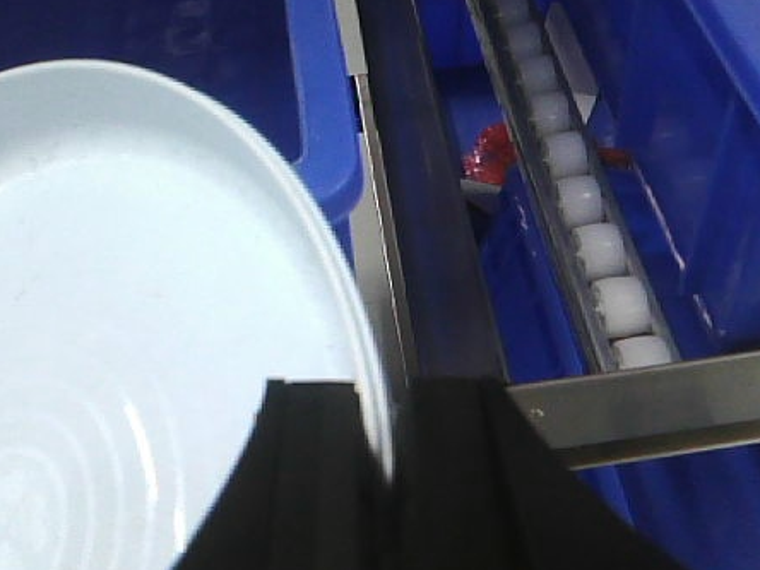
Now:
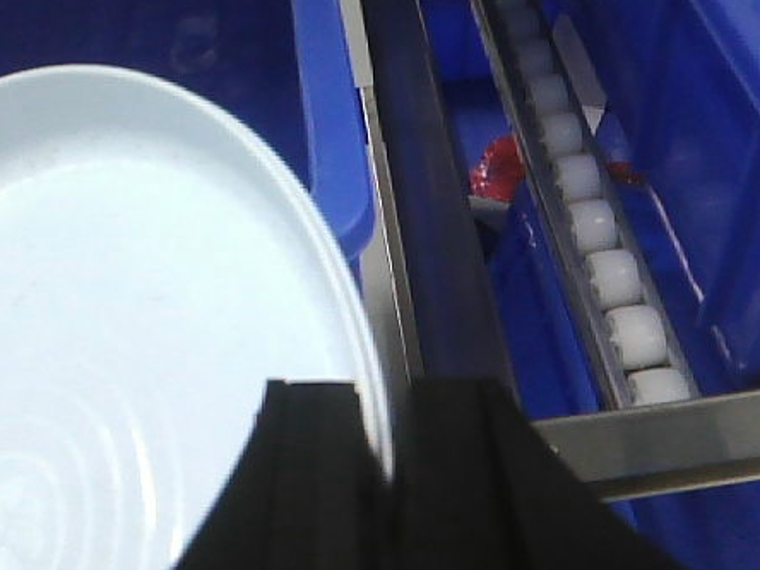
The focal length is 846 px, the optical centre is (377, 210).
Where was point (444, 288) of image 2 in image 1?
[435, 260]
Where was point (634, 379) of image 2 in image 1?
[618, 346]
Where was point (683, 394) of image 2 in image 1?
[666, 360]
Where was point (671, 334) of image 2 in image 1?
[655, 304]
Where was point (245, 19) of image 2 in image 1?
[240, 3]
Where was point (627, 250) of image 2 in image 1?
[613, 224]
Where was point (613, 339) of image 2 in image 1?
[599, 309]
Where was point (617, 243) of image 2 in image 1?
[603, 217]
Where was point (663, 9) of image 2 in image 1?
out of view
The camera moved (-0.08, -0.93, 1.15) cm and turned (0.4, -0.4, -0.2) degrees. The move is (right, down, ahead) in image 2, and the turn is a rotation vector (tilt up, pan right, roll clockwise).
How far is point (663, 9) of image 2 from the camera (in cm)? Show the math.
Same point in image 1: out of view, so can't triangulate
Estimated depth ≈ 38.0 cm
